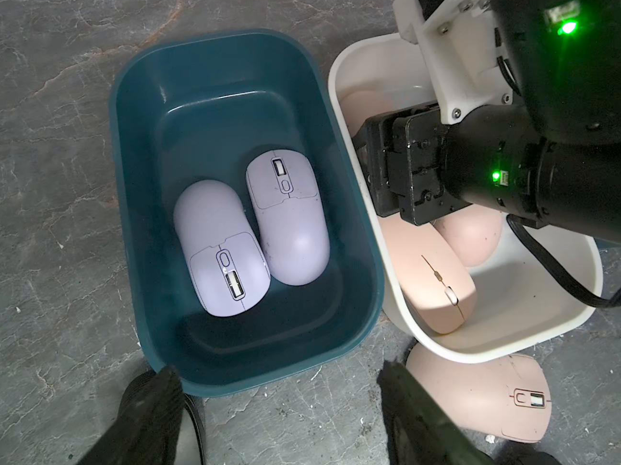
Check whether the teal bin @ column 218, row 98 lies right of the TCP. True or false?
False.
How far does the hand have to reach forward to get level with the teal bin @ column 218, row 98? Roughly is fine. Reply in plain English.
For the fingertips to be even with the teal bin @ column 218, row 98, the arm must advance 0.26 meters.
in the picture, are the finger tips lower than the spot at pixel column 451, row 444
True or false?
False.
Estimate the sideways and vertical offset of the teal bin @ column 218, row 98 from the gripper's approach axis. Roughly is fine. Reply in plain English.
To line the gripper up with the teal bin @ column 218, row 98 in its own frame, it should move 0.06 meters to the left and 0.03 meters up.
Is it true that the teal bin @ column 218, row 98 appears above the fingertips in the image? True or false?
True.
